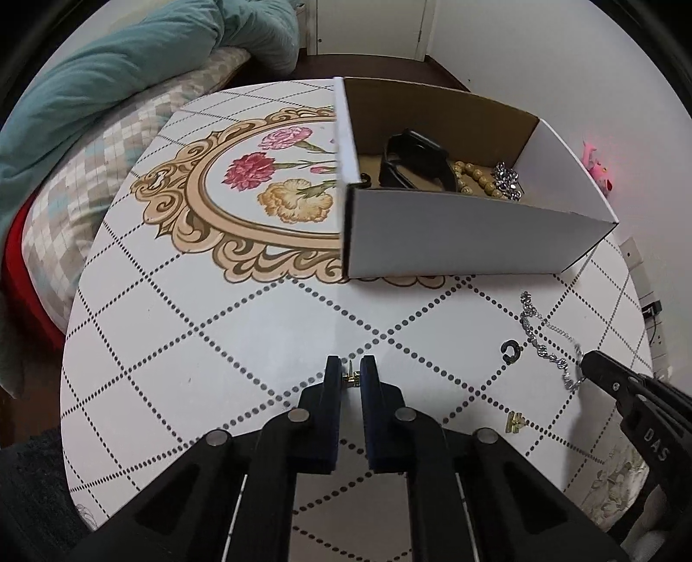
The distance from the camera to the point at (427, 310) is 5.8 inches.
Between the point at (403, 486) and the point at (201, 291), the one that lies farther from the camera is the point at (201, 291).
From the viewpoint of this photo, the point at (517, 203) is 3.6 inches away.
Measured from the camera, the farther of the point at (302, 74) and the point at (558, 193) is the point at (302, 74).
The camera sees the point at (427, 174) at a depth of 7.3 inches.
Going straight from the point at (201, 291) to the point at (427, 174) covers 7.1 inches.
